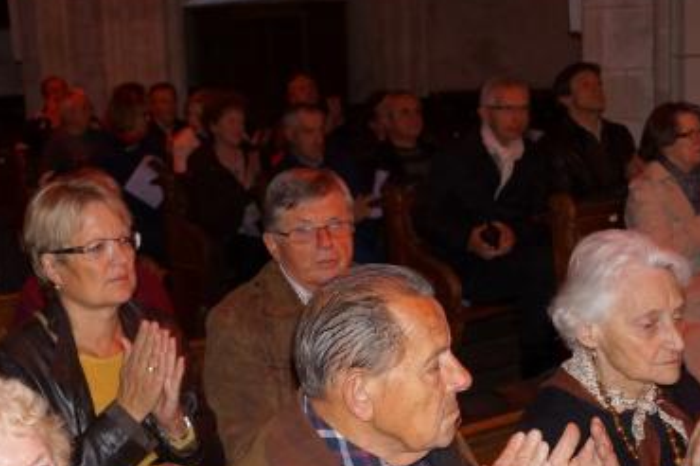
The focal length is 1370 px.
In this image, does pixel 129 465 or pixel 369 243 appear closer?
pixel 129 465

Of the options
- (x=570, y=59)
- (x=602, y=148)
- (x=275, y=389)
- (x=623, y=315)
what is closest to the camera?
(x=623, y=315)

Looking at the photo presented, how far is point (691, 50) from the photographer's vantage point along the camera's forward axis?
7515 millimetres

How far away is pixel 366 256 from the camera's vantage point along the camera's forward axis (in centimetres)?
683

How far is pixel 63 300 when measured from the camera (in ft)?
11.5

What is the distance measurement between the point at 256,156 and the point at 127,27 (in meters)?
4.17

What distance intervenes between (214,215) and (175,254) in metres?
0.32

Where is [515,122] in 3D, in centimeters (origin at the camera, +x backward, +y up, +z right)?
(-683, 54, 80)

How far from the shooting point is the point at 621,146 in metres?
7.38

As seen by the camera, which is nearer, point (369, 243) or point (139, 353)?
point (139, 353)

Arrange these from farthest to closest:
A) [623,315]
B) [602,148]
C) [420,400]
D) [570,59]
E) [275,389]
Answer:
1. [570,59]
2. [602,148]
3. [275,389]
4. [623,315]
5. [420,400]

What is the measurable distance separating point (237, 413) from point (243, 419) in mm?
23

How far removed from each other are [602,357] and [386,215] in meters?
3.58

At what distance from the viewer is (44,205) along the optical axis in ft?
11.6

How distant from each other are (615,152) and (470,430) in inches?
167

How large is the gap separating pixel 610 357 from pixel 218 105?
18.5 ft

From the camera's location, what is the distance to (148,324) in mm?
3170

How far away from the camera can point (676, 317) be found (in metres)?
2.99

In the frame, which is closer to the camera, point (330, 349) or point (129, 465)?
point (330, 349)

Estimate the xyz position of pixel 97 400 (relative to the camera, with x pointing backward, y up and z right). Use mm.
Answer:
(-3442, -426, -643)

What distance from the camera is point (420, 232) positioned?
268 inches

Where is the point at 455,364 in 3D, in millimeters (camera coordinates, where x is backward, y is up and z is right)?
(-2495, -238, 189)

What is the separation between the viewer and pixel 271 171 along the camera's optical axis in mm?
8108
